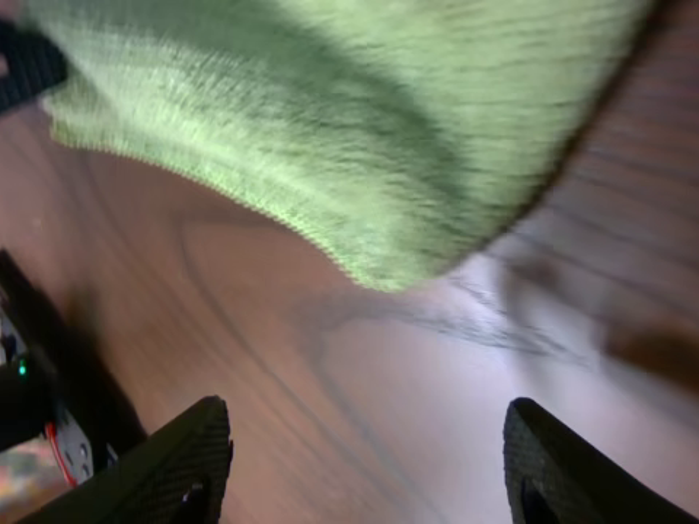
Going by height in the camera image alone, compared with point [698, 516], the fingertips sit higher.
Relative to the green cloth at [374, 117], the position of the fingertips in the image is lower.
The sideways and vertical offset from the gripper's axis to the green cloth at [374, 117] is 0.3 centimeters to the right and 5.5 centimeters up.
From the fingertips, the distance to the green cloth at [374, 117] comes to 7.4 centimeters.
